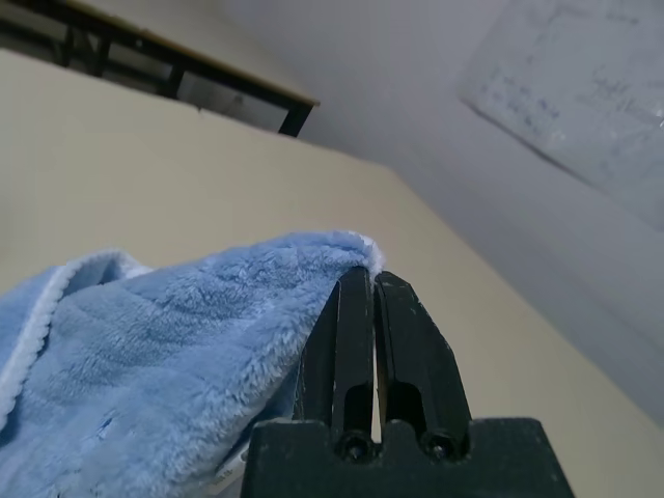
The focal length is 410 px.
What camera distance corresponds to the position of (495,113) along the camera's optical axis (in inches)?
45.10

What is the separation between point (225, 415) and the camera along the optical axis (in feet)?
0.40

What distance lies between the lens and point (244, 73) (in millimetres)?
1025

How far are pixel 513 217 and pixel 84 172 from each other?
1.01 meters

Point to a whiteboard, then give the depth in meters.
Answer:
(582, 83), 1.009 meters

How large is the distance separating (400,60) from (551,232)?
75.6 centimetres

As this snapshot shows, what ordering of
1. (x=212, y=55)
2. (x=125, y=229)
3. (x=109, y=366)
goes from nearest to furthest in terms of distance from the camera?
1. (x=109, y=366)
2. (x=125, y=229)
3. (x=212, y=55)

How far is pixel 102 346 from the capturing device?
152mm

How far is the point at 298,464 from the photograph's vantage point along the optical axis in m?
0.06

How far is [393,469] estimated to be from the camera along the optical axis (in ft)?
0.20

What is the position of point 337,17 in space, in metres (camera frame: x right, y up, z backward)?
(0.045, 0.896, -1.556)

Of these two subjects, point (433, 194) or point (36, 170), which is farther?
point (433, 194)

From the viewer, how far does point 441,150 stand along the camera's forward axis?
1.25 meters

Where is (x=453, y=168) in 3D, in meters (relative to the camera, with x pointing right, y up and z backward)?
(0.382, 0.243, -1.216)

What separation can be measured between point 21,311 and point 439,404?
0.18 metres

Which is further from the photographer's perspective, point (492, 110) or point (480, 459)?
point (492, 110)

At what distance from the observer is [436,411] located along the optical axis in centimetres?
7.4

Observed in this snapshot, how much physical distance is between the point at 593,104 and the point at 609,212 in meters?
0.27
